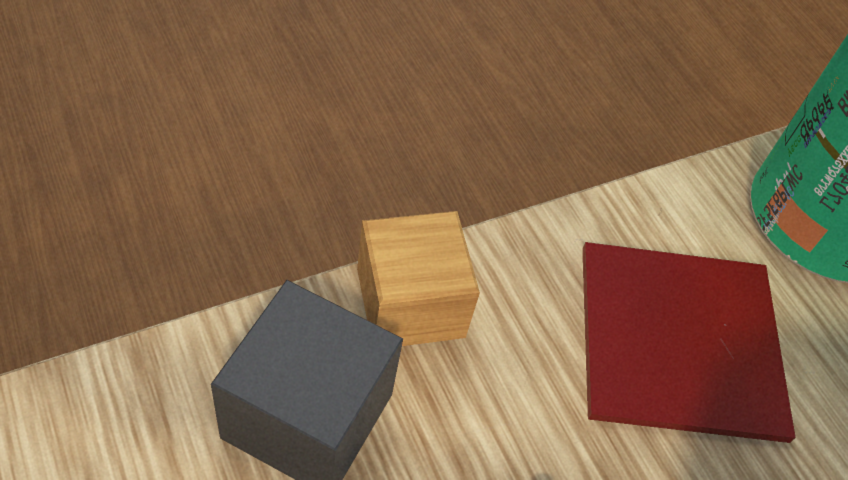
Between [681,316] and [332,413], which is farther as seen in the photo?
[681,316]

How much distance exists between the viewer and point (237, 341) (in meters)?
0.314

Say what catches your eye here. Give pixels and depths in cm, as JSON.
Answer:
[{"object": "block", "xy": [417, 277], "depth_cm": 29.8}]

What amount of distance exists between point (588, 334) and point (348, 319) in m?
0.096

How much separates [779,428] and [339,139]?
1.241 meters

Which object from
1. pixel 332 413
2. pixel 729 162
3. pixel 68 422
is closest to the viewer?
pixel 332 413

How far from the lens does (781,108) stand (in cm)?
166.7

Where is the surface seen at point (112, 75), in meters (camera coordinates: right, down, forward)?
(-0.518, -0.274, 1.528)

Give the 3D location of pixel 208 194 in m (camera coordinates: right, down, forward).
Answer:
(-0.331, -0.070, 1.413)

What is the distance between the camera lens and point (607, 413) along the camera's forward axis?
1.017ft

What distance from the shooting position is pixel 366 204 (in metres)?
1.436

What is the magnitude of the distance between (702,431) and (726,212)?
10.0 centimetres

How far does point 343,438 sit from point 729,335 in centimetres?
15.5

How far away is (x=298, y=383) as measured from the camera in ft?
0.865

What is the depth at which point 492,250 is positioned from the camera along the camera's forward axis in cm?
34.8

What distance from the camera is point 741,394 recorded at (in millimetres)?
320

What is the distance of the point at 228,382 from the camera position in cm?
26.1

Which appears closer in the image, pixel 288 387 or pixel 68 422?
pixel 288 387
